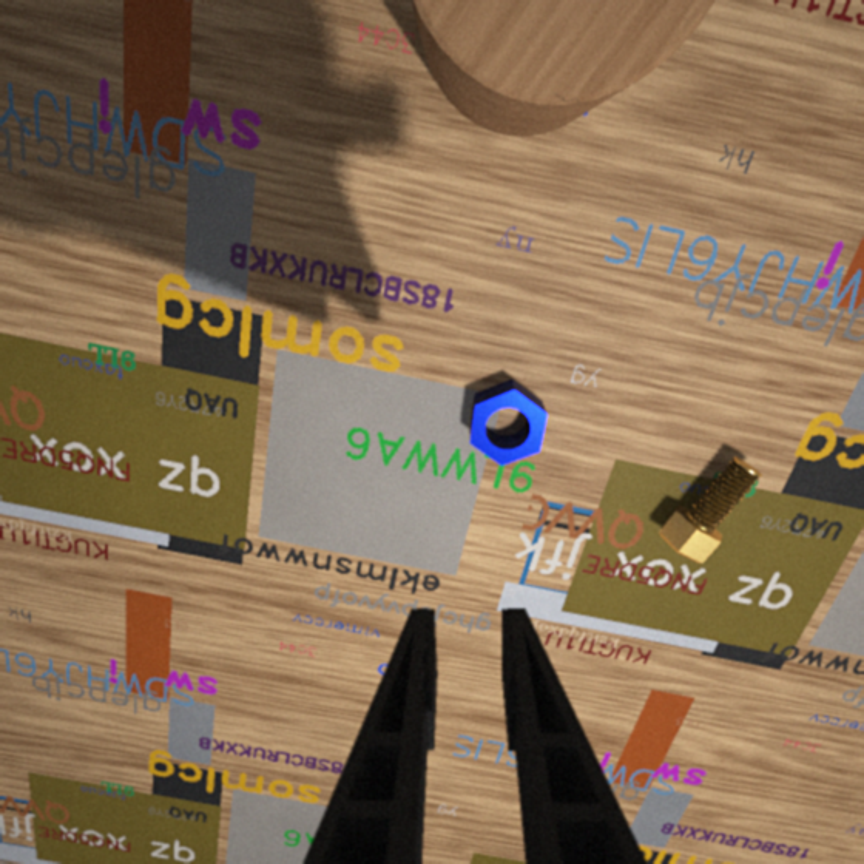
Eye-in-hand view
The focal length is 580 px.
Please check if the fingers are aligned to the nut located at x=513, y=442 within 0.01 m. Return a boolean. false
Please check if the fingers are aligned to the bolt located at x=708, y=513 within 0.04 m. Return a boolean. false
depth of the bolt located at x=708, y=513 0.219 m
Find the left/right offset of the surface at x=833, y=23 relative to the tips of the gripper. right by 0.106 m
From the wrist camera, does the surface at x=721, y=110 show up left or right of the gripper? right
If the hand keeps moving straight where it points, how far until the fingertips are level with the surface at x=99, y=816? 0.135 m
